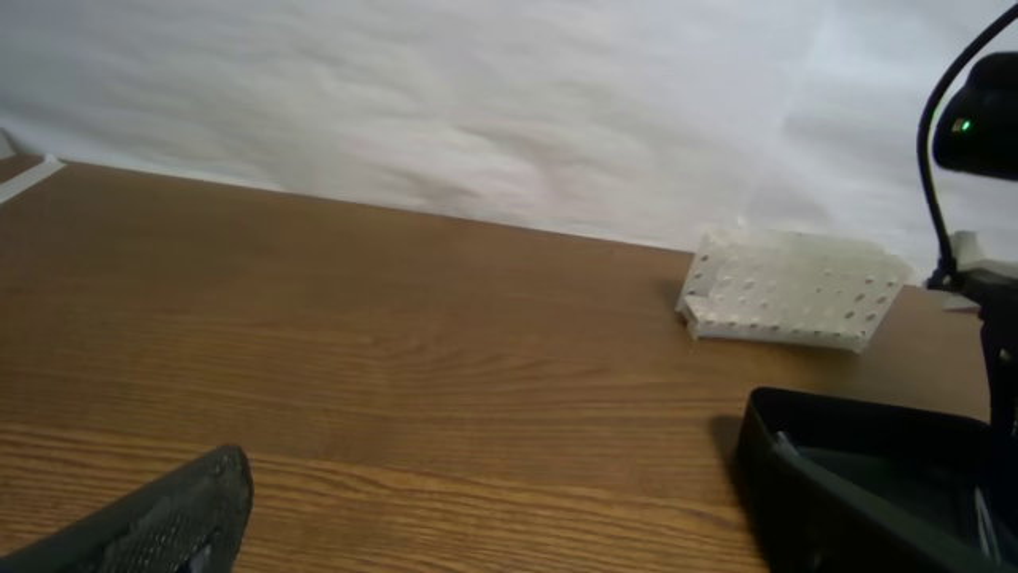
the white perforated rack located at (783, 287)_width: 10.3 cm
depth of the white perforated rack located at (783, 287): 45.8 cm
